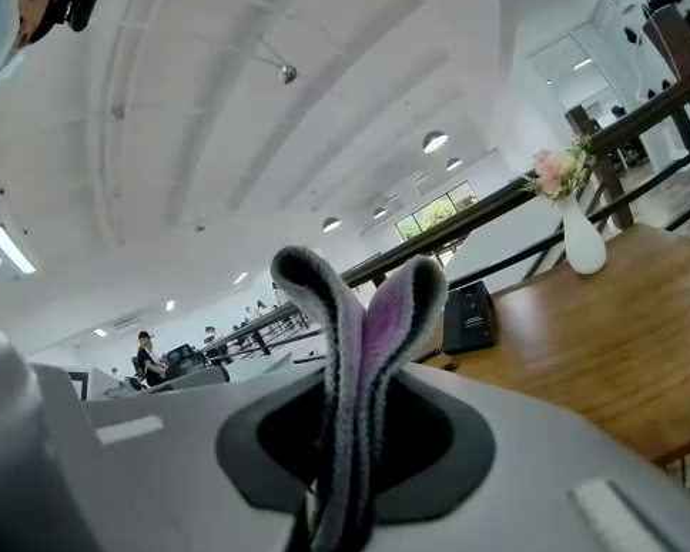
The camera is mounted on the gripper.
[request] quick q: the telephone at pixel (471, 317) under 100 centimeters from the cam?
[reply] Yes.
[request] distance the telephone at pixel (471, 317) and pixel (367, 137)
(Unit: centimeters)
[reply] 553.7 centimeters.
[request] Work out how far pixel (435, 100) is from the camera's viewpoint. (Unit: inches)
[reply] 153.9 inches.
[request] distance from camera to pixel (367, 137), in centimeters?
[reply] 480.4 centimeters.
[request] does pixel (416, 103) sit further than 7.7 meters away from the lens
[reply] No.
